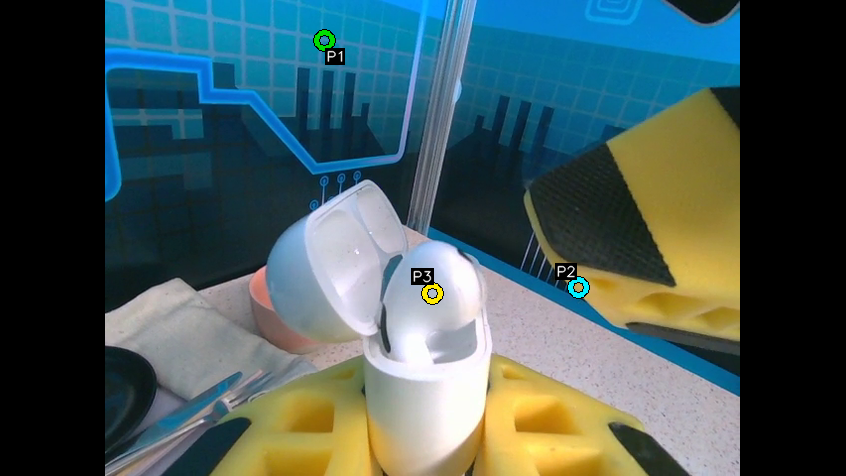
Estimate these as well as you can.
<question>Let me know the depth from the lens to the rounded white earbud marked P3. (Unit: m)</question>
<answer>~0.059 m.</answer>
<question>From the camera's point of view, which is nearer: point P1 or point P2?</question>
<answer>Point P2.</answer>
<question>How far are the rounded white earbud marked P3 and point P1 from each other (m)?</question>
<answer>~0.570 m.</answer>
